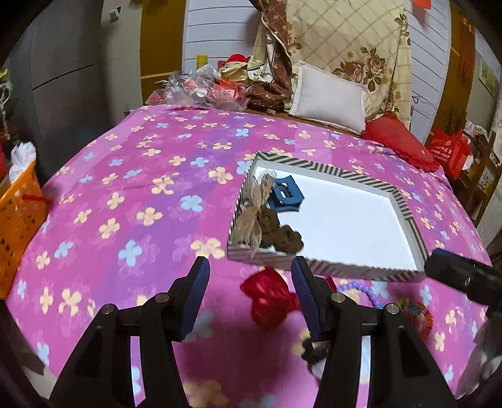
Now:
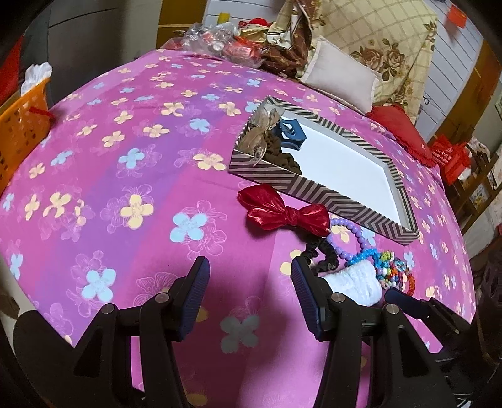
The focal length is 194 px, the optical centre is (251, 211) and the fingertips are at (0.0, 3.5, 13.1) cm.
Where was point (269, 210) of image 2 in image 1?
[273, 300]
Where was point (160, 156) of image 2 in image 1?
[157, 249]
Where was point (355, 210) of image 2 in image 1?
[364, 272]
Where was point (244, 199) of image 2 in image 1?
[247, 293]
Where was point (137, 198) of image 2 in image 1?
[144, 299]
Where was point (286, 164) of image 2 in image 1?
[286, 241]
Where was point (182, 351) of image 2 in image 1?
out of view
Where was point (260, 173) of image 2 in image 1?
[260, 258]
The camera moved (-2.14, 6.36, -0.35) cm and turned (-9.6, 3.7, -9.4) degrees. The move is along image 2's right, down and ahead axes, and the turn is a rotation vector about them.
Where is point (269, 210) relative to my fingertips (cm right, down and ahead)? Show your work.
Same point in image 1: (273, 300)
Lens distortion: too large to triangulate
Depth by eye ≈ 19.7 cm
Right of the camera = (x - centre x) × depth / focal length = (269 - 251) × 19.7 / 194 = 1.8 cm
Down from the camera = (y - centre y) × depth / focal length = (210 - 211) × 19.7 / 194 = -0.1 cm
From the fingertips = (right, down, depth) - fingertips = (1.8, -0.1, 19.7) - (0.0, 3.5, 13.1) = (1.8, -3.6, 6.6) cm
Is that point where the fingertips would close? no
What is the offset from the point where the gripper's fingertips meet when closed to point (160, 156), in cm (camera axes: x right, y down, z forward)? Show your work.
Same point in image 1: (157, 249)
Lens distortion: too large to triangulate
Depth by eye ≈ 23.2 cm
Right of the camera ≈ -12.2 cm
Down from the camera ≈ -7.4 cm
From the fingertips = (right, down, depth) - fingertips = (-12.2, -7.4, 23.2) - (0.0, 3.5, 13.1) = (-12.2, -10.9, 10.1) cm
Is that point where the fingertips would close? no
